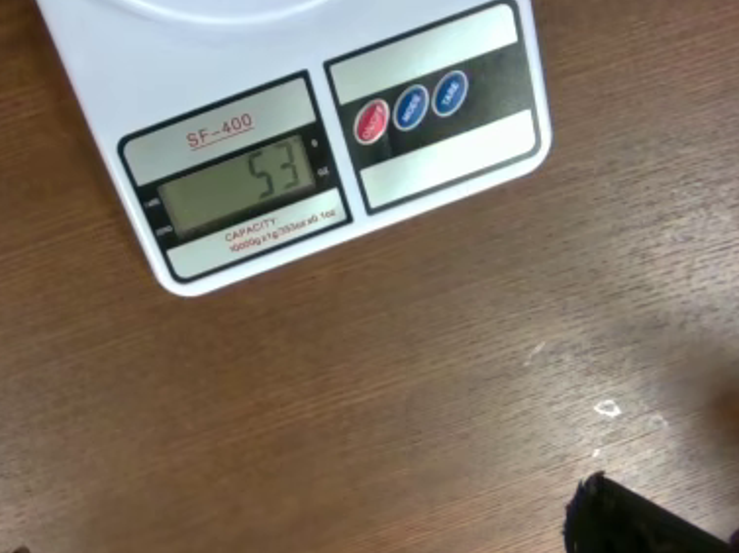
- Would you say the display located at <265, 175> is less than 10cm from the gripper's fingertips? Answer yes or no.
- no
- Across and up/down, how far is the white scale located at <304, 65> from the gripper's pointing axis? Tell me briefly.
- The gripper should go 0.8cm to the right and 4.4cm up.
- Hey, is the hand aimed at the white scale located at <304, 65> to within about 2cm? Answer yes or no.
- no
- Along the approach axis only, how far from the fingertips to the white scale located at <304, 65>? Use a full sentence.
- Along the tool axis, the white scale located at <304, 65> sits beyond the tool tip by 14.9cm.
